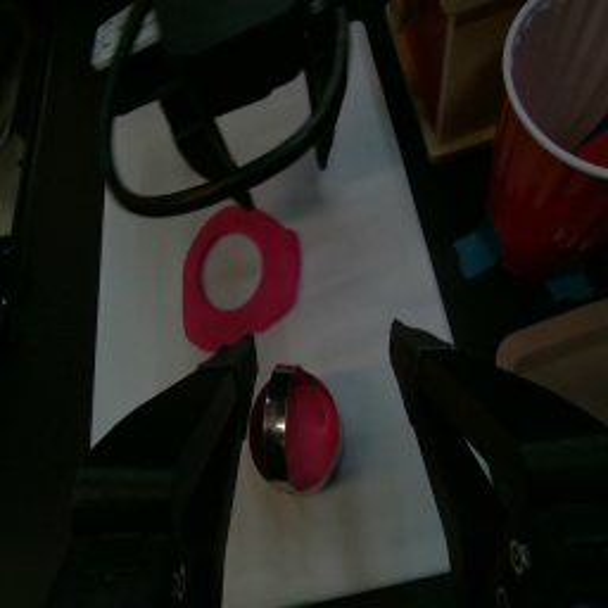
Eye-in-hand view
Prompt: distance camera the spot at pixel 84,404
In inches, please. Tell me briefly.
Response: Approximately 11.5 inches.

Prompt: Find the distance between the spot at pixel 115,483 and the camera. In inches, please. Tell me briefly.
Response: Its depth is about 2.8 inches.

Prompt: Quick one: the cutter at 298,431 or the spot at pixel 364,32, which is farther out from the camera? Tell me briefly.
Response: It would be the spot at pixel 364,32.

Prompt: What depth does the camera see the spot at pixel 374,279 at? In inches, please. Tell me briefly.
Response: Roughly 10.5 inches from the viewpoint.

